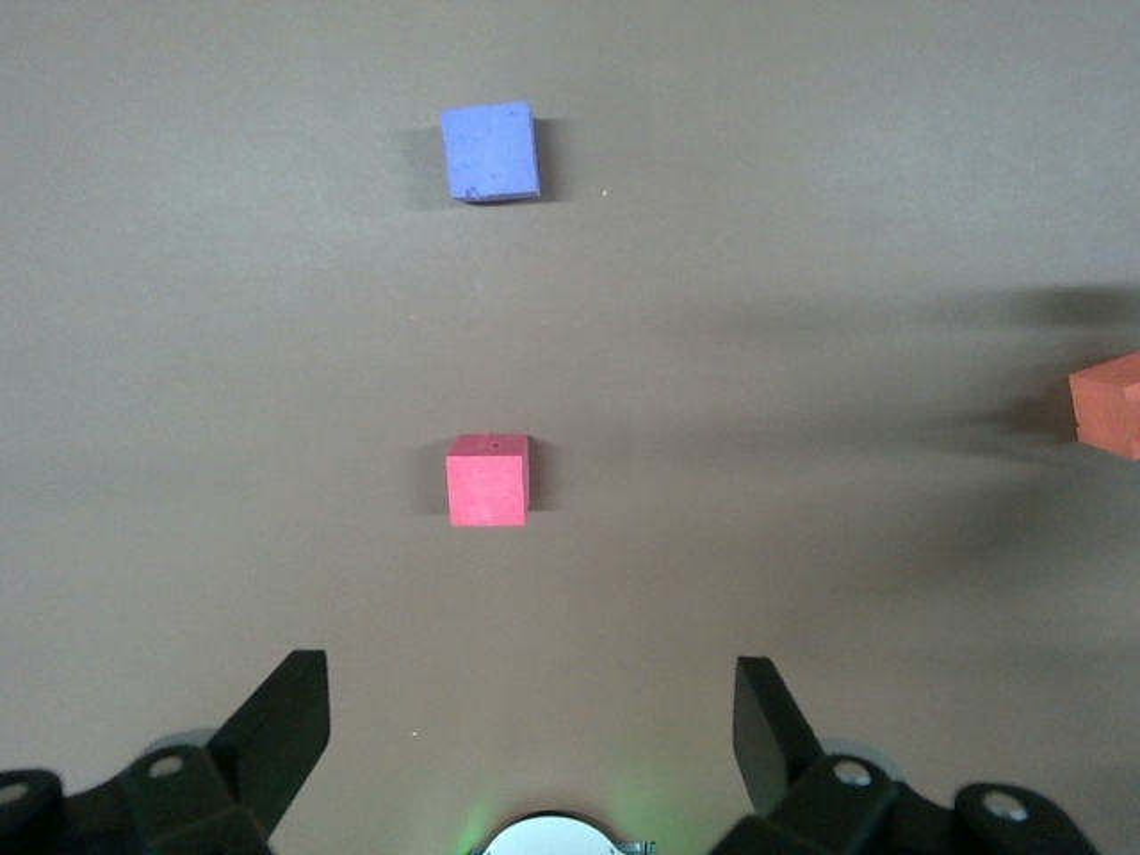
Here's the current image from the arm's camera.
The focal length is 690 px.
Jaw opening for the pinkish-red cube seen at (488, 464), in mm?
63 mm.

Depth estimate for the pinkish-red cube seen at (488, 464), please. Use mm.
537 mm.

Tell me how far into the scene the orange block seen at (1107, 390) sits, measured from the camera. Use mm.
540 mm.

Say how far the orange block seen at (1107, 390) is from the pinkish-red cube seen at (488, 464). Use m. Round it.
0.49 m.

